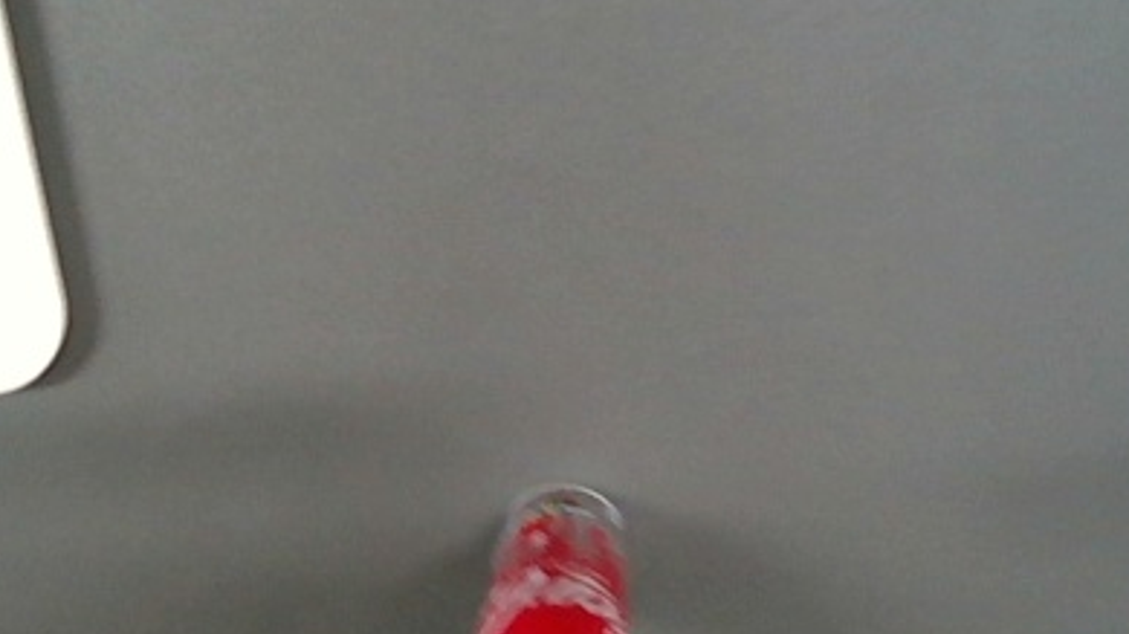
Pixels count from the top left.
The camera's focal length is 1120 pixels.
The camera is 16.2 inches above the work surface.
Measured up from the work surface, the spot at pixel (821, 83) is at 0.0 inches.
